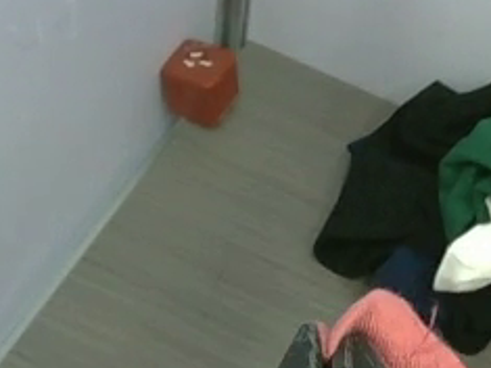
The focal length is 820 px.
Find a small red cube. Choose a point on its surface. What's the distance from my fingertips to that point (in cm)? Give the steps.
Where the fingertips would meet: at (334, 350), depth ≈ 14.9 cm
Small red cube: at (197, 80), depth ≈ 76.7 cm
Ahead = object depth − fingertip depth = 76.7 − 14.9 = 61.8 cm
Right of the fingertips ≈ -14.2 cm
Down from the fingertips ≈ -17.6 cm
Total distance = √(ahead² + right² + down²) = √(61.8² + (-14.2)² + (-17.6)²) = 65.8 cm
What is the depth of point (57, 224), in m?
0.692
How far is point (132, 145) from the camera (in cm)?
76.6
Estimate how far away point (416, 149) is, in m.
0.750
